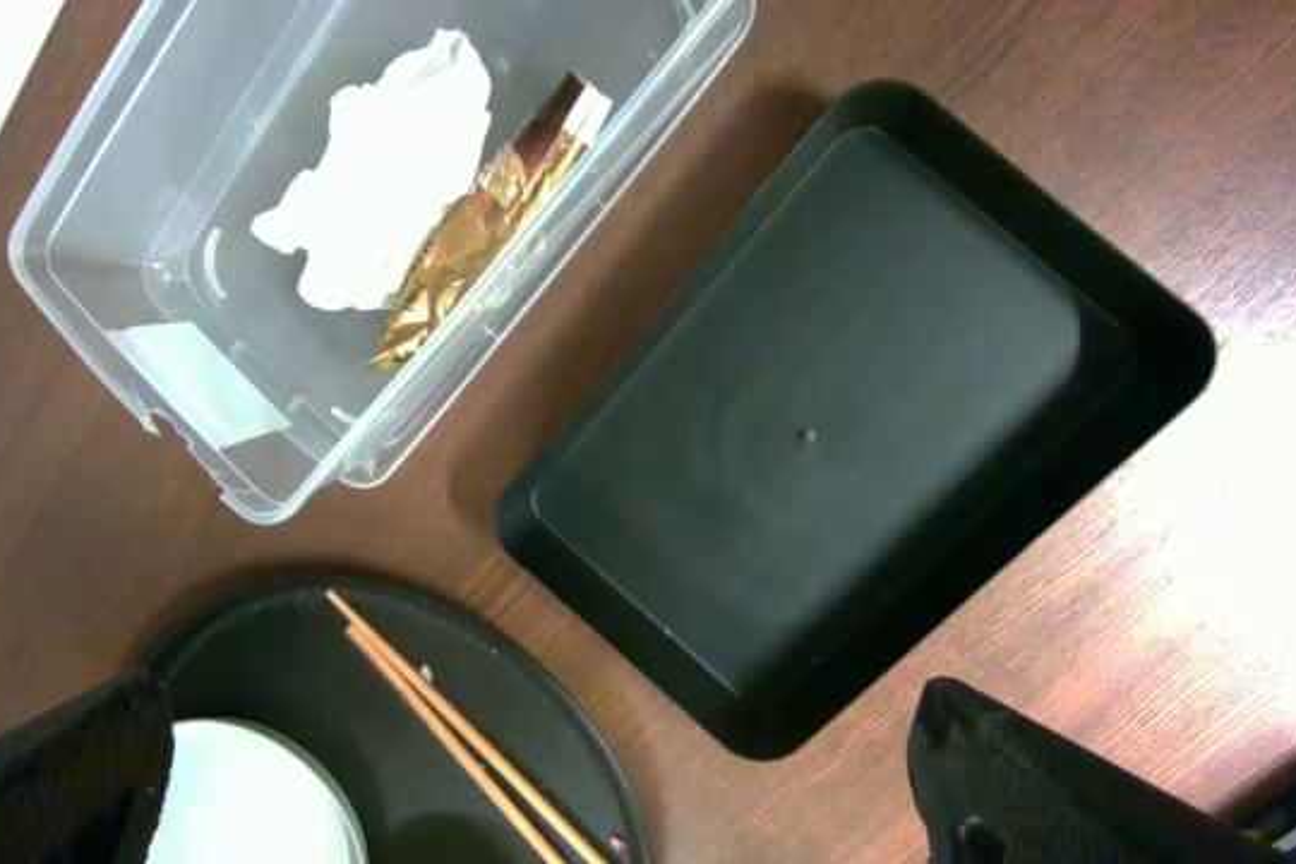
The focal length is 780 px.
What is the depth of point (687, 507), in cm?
40.4
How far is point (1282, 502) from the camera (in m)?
0.34
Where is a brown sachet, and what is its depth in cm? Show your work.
Position in the image: (486, 219)
Endpoints: (382, 338), (596, 92)
Span in pixels = √((596 - 382)² + (338 - 92)²) = 326 px
Actual span ≈ 15.4 cm
Depth = focal length × actual span / span in pixels = 780 × 15.4 / 326 = 36.8 cm
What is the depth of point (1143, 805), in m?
0.06
